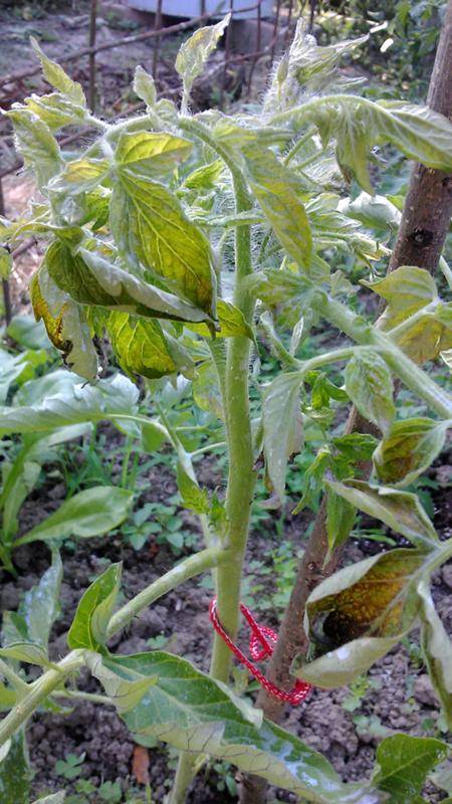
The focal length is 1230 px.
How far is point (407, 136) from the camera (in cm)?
50.0
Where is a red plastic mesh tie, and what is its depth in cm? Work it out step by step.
Pixel: (258, 654)
Endpoints: (213, 599), (300, 702)
Span in pixels = sqrt((300 - 213)**2 + (702 - 599)**2) = 135 px
True span ~ 8.3 cm
Distance from the camera = focal length * true span / span in pixels = 1230 * 8.3 / 135 = 75.6 cm
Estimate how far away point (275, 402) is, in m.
0.522
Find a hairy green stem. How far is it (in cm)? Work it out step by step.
Pixel: (166, 586)
Endpoints: (106, 630), (220, 549)
Span in pixels = sqrt((220 - 106)**2 + (630 - 549)**2) = 140 px
True span ~ 7.2 cm
Distance from the camera = focal length * true span / span in pixels = 1230 * 7.2 / 140 = 63.3 cm
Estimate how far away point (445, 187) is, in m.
0.611
